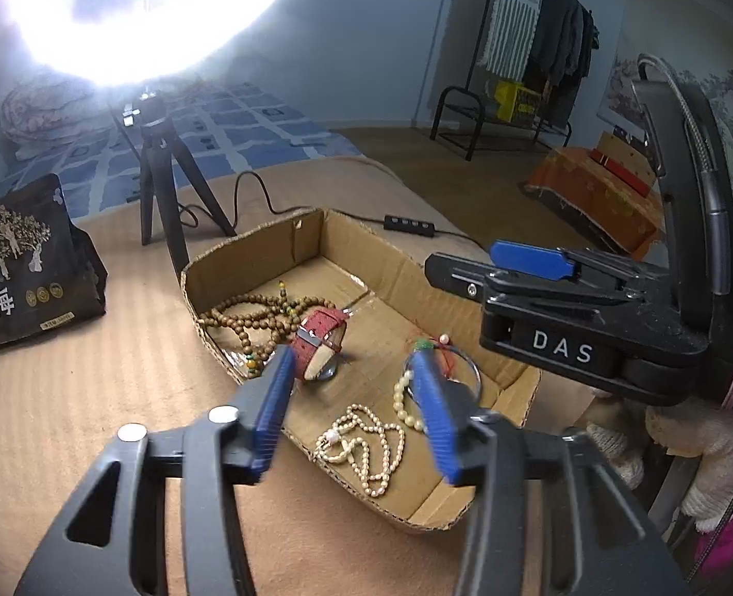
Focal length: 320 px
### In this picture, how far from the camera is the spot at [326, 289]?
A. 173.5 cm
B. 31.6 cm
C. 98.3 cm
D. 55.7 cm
B. 31.6 cm

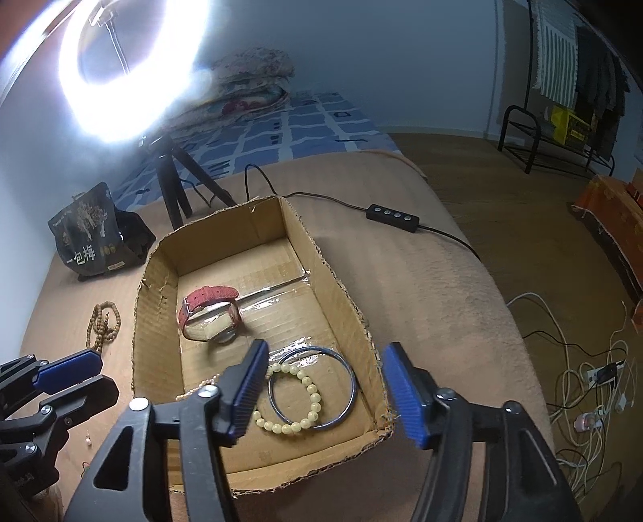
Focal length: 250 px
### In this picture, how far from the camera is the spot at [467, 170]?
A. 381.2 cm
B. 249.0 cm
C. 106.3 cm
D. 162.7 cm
C. 106.3 cm

